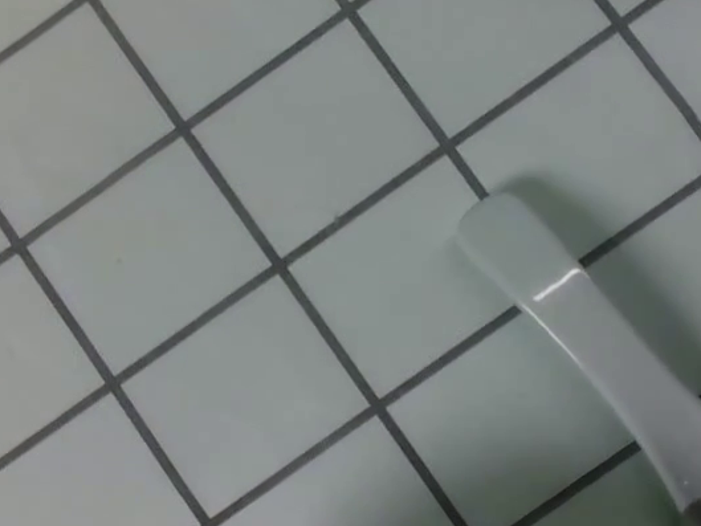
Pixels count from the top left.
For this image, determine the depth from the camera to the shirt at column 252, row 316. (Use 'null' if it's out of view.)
null
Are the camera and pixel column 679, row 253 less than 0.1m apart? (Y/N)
N
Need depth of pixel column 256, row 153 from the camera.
0.276m
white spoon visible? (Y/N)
Y
